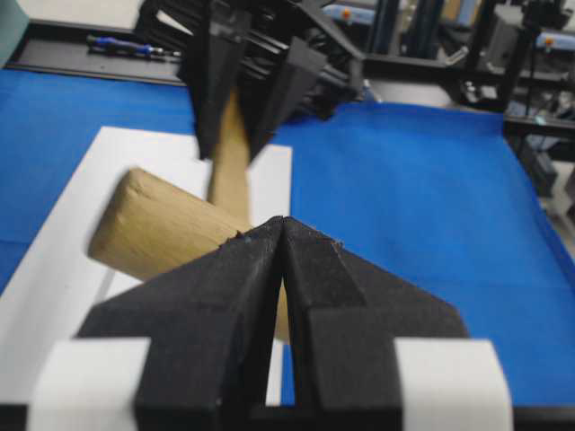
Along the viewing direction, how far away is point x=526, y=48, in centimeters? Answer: About 80.7 centimeters from the camera.
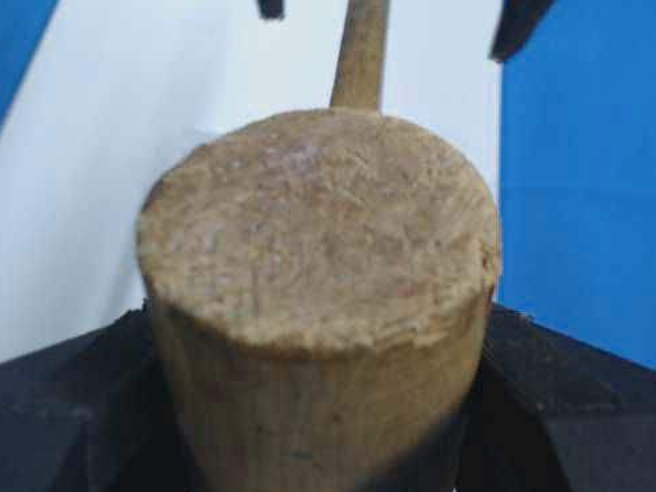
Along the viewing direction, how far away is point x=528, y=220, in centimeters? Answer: About 37.9 centimeters from the camera.
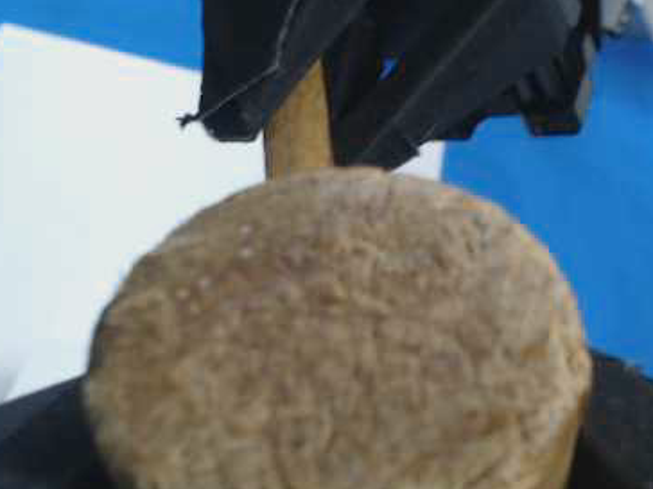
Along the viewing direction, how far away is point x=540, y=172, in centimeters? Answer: About 56.8 centimeters from the camera.
